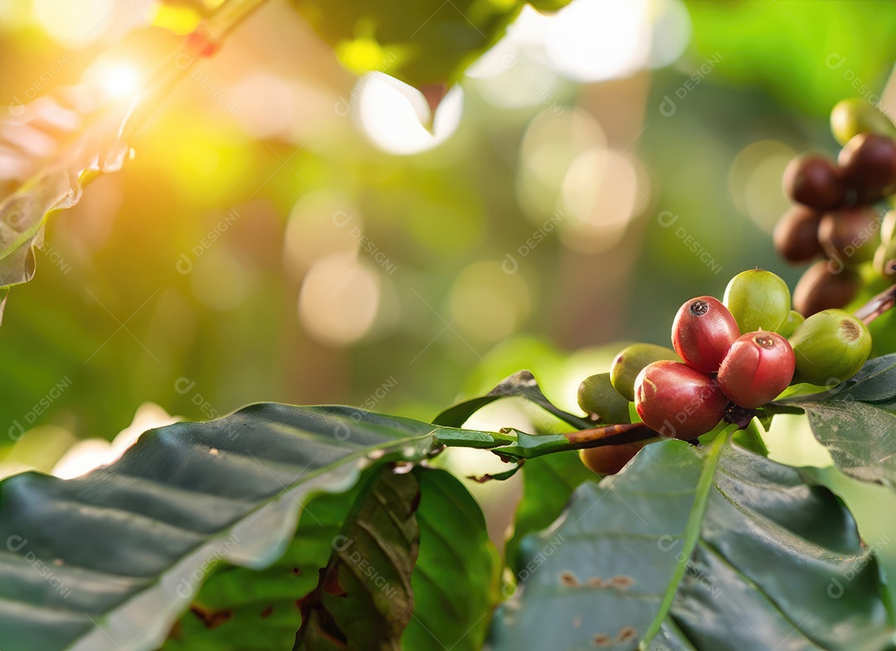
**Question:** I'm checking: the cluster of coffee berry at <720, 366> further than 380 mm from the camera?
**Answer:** No.

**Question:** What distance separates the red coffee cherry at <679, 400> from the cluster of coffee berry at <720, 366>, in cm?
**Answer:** 1.1 cm.

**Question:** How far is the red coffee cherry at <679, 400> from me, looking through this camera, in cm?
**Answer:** 15.4 cm.

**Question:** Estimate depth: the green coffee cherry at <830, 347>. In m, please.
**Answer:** 0.160 m.

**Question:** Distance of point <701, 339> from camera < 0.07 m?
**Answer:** No.

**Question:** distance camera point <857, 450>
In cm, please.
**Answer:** 14.4 cm.

